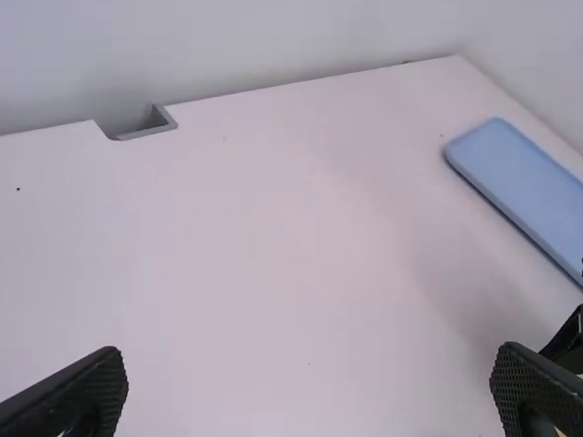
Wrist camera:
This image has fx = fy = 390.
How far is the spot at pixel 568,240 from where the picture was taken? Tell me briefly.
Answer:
50.9 cm, roughly.
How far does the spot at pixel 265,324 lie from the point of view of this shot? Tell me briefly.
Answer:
About 28.0 cm.
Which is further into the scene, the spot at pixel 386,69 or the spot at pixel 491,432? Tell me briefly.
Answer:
Probably the spot at pixel 386,69.
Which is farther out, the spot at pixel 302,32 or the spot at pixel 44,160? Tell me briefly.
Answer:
The spot at pixel 302,32, by depth.
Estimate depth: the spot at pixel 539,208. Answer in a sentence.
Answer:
I'd say 54.3 cm.
